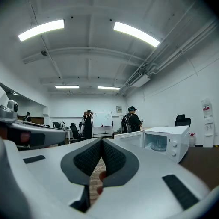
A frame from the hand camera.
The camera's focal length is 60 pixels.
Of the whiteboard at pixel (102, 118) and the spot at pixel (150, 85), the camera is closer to the spot at pixel (150, 85).
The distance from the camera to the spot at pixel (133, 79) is 282 cm.
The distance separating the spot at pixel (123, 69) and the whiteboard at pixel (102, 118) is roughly 287 cm.
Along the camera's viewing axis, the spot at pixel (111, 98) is 472 cm out.
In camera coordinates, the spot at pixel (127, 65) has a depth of 259 cm.
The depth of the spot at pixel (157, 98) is 259 cm.
